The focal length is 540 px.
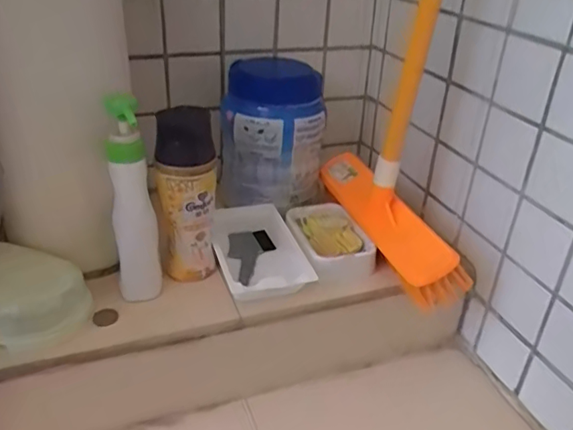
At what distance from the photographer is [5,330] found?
1.668ft

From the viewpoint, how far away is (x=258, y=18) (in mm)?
745

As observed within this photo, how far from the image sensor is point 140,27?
0.74 meters

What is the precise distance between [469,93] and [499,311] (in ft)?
0.88

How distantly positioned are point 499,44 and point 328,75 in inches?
11.65

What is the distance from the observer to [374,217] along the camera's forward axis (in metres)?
0.67

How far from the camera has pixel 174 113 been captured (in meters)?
0.55

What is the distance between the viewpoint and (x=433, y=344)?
2.362ft

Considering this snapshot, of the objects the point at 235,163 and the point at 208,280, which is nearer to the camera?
the point at 208,280

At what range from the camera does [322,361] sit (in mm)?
670

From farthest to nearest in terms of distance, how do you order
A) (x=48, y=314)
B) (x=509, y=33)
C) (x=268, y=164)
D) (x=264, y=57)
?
(x=264, y=57), (x=268, y=164), (x=509, y=33), (x=48, y=314)

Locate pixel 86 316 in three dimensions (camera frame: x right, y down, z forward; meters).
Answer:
(-0.207, 0.105, 0.554)

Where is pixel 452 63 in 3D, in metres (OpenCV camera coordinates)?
(0.206, -0.188, 0.665)

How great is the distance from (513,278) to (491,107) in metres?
0.20

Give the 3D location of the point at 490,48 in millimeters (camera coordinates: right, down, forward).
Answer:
(227, -185, 597)

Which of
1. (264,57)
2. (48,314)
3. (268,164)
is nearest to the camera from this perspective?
(48,314)

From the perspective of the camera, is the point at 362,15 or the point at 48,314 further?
the point at 362,15

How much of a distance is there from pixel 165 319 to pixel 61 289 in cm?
10.7

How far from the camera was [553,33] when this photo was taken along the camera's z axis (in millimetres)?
511

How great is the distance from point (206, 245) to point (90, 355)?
0.17 metres

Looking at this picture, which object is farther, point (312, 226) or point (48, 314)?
point (312, 226)

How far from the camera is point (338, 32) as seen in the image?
0.80 metres

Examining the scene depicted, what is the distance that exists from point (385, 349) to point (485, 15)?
0.42 meters
